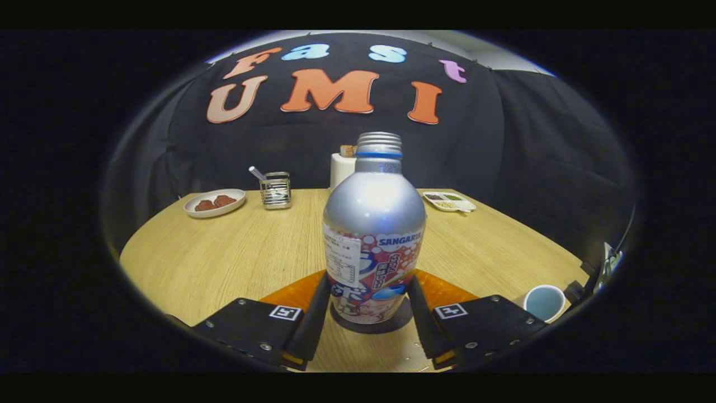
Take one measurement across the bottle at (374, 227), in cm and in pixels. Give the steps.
Physical size ≈ 6.0 cm
Edge pixels: (323, 218), (422, 237)
Apparent size = √((422 - 323)² + (237 - 218)²) = 101 px
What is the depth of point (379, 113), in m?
0.558
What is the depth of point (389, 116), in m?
0.566
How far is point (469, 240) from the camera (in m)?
0.311
